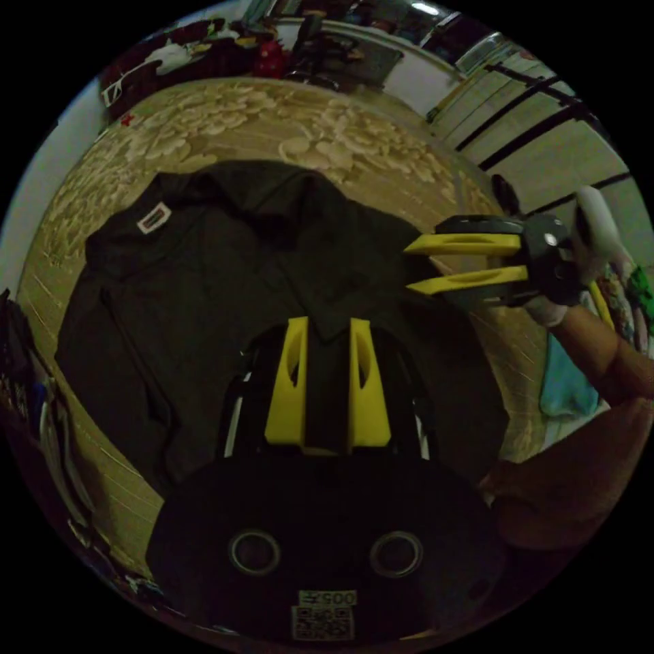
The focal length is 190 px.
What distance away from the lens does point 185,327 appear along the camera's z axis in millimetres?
193

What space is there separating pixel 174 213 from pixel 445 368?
49.0cm

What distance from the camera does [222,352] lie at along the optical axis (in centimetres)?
20.4

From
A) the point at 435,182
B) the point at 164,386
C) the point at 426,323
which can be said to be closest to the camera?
the point at 164,386

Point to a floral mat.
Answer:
[287,123]

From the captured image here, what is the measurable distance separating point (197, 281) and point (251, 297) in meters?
0.07

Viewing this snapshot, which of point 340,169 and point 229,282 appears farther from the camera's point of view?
point 340,169

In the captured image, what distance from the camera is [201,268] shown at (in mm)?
204

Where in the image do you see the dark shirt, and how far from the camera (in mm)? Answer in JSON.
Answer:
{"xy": [225, 287], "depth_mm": 212}

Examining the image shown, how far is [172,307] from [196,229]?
112 millimetres

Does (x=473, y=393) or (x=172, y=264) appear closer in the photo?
(x=172, y=264)

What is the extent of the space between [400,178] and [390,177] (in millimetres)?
36

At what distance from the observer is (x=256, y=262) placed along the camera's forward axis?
0.22 m

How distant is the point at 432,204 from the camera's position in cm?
36.2

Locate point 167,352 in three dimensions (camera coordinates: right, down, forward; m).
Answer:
(-0.196, 0.024, 0.183)

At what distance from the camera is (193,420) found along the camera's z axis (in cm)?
18.2

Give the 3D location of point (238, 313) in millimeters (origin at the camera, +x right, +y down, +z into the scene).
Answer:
(-109, -23, 213)

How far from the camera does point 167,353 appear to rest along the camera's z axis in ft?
0.60

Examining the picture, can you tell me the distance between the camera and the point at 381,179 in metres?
0.32
